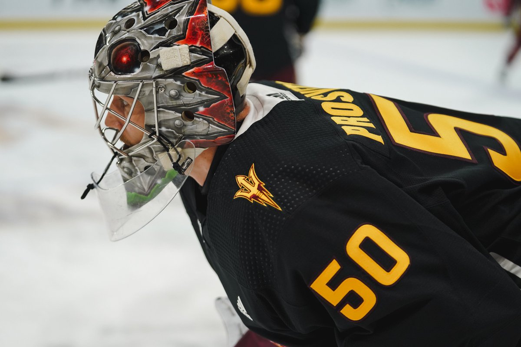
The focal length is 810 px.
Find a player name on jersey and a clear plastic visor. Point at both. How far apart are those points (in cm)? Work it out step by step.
Player name on jersey: pixel (340, 109), depth ≈ 137.9 cm
Clear plastic visor: pixel (142, 191), depth ≈ 142.3 cm
Difference across the image ≈ 37.3 cm
Depth difference = 142.3 − 137.9 = 4.4 cm
Total distance = √(difference across the image² + depth difference²) = √(37.3² + 4.4²) = 37.6 cm
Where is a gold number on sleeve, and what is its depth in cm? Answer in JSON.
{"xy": [364, 266], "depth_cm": 120.9}
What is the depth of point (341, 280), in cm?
122.0
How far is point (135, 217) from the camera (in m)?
1.436
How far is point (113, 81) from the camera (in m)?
1.332
